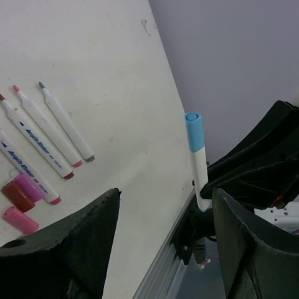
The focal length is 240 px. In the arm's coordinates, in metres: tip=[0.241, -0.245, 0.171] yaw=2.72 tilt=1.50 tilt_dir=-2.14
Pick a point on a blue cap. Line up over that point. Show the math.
Blue cap: pixel (194, 130)
Going straight down, the gripper lands at: (3, 225)
Error right in the picture ≈ 0.003 m
Error up in the picture ≈ 0.042 m
Picture right, in the arm's axes = (cos(yaw), sin(yaw)) = (cos(2.72), sin(2.72)) = (-0.912, 0.409)
Picture up, in the arm's axes = (-sin(yaw), cos(yaw)) = (-0.409, -0.912)
Move = error right · picture right + error up · picture up = 0.003 · (-0.912, 0.409) + 0.042 · (-0.409, -0.912) = (-0.020, -0.037) m
New position = tip + move = (0.241, -0.245) + (-0.020, -0.037) = (0.221, -0.282) m
Distance to move = √((-0.020)² + (-0.037)²) = 0.042 m
Lined up to begin with (within 0.02 m)? 0.042 ≥ 0.02, so no
